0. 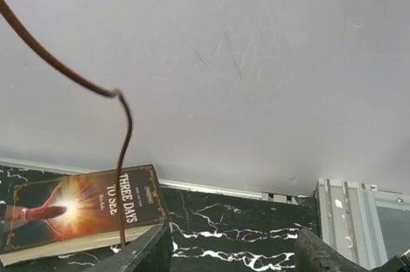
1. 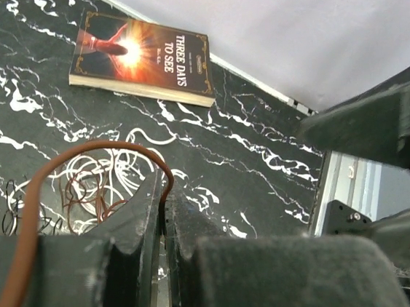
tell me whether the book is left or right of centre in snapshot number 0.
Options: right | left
left
